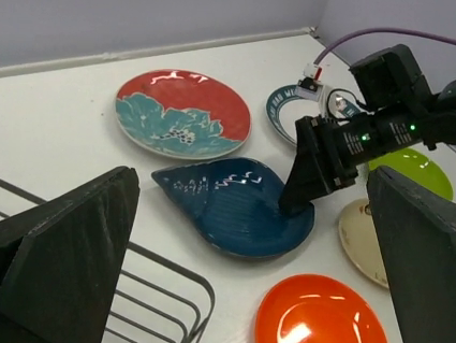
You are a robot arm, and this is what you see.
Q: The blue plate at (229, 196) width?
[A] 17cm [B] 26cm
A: A
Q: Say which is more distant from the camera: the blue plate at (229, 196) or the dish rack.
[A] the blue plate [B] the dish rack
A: A
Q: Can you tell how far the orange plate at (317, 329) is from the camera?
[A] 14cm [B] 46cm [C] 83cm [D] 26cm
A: B
